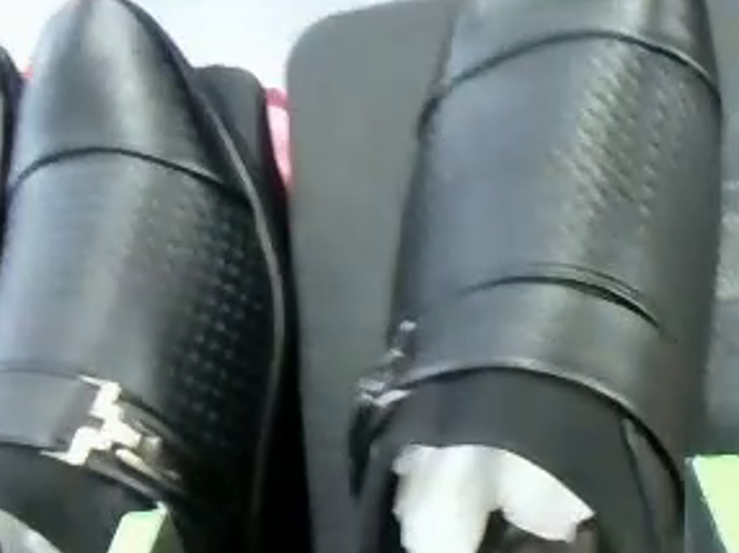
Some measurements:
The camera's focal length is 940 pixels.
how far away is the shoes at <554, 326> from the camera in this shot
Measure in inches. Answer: Roughly 7.3 inches
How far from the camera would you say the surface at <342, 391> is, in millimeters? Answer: Roughly 294 millimeters
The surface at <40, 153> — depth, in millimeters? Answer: Roughly 289 millimeters
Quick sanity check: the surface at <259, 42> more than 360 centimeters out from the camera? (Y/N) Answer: N
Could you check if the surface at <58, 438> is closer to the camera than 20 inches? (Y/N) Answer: Y
